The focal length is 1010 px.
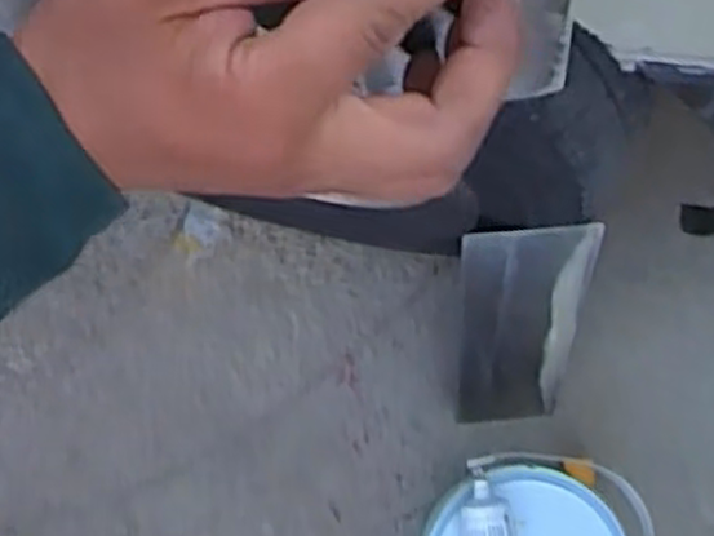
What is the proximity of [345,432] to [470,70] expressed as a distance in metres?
0.668

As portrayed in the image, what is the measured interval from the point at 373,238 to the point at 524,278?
0.199 meters

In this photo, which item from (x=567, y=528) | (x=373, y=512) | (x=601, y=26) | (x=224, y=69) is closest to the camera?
(x=224, y=69)

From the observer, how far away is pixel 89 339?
90.7 centimetres

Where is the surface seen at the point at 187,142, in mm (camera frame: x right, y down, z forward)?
(-45, -33, 272)

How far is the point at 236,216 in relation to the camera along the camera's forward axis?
0.947m

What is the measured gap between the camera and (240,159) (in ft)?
0.892

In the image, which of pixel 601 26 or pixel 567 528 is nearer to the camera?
pixel 601 26

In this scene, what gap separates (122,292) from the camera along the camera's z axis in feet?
3.023

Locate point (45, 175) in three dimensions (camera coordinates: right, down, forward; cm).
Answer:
(-8.8, -2.6, 29.2)

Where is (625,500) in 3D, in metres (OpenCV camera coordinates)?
(0.216, 0.187, 0.800)

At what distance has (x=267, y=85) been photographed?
26.3 centimetres

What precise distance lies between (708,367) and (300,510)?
15.61 inches

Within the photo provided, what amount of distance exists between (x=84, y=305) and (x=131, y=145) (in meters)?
0.662

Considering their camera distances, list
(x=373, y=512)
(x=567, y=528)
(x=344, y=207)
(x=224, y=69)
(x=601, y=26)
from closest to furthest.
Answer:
(x=224, y=69) → (x=601, y=26) → (x=567, y=528) → (x=344, y=207) → (x=373, y=512)

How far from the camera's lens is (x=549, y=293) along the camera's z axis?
693 millimetres

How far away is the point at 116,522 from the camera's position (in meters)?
0.907

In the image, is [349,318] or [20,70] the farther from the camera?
[349,318]

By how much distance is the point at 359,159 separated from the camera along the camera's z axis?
0.937 ft

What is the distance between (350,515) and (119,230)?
0.334 metres

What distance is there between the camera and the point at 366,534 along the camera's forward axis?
35.26 inches

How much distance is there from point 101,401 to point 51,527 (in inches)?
4.71

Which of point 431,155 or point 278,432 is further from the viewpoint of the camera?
point 278,432
